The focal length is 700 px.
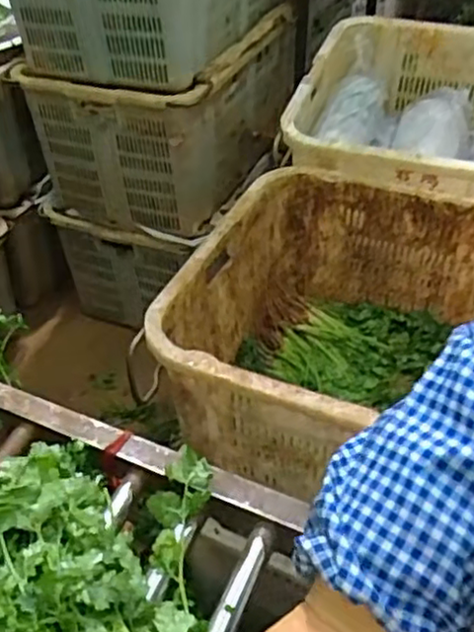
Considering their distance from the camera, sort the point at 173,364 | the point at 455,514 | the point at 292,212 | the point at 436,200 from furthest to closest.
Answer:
the point at 292,212 > the point at 436,200 > the point at 173,364 > the point at 455,514

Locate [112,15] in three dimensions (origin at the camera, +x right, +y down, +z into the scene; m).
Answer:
(-0.244, -0.584, 1.342)

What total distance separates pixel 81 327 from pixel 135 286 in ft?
0.725

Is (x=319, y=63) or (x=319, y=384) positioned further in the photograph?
(x=319, y=63)

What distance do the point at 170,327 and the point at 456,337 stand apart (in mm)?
553

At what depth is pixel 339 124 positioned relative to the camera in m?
1.341

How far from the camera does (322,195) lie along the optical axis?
114.4cm

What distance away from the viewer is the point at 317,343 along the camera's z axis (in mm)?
1179

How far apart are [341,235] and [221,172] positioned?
1.857 ft

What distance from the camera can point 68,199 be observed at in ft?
5.528

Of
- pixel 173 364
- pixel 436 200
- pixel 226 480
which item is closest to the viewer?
pixel 226 480

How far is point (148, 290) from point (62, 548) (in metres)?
1.328

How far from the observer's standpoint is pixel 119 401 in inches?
68.66

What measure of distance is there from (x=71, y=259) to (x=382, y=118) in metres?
0.878

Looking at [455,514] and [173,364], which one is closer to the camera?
[455,514]

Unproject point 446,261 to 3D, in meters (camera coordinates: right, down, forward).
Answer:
(0.328, -0.086, 1.125)

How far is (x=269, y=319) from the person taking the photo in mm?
1206

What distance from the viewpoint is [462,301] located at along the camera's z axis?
116.0cm

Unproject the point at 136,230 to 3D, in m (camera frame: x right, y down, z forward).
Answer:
(-0.241, -0.204, 1.653)

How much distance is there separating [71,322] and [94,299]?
8.8cm

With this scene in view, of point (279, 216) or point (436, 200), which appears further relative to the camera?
point (279, 216)

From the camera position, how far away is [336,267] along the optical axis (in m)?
1.227

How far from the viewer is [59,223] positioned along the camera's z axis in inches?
68.05
